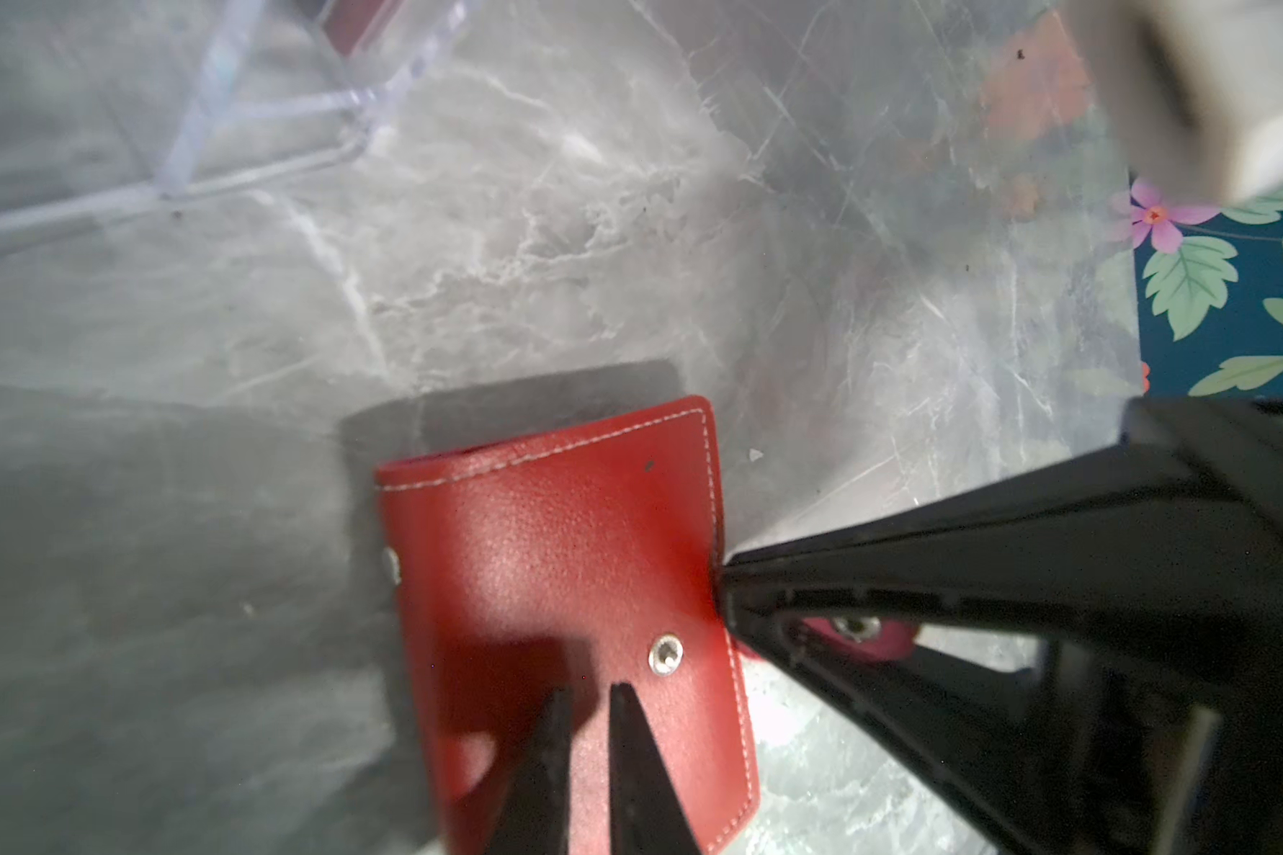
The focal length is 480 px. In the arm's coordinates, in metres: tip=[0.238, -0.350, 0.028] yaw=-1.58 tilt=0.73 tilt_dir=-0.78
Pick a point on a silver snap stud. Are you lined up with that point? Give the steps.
Silver snap stud: at (667, 657)
Where the gripper would land if lowered straight down: (545, 671)
Gap right in the image ≈ 0.022 m
Gap up in the image ≈ 0.003 m
Image right, in the arm's axes = (cos(yaw), sin(yaw)) = (cos(-1.58), sin(-1.58)) = (-0.009, -1.000)
Image up, in the arm's axes = (-sin(yaw), cos(yaw)) = (1.000, -0.009)
Move = gap right × image right + gap up × image up = 0.022 × (-0.009, -1.000) + 0.003 × (1.000, -0.009) = (0.003, -0.022) m
Goal = tip + move = (0.238, -0.350) + (0.003, -0.022) = (0.241, -0.372) m
Length of the move = √(0.003² + (-0.022)²) = 0.022 m
Lined up (within 0.02 m)? 0.022 ≥ 0.02, so no
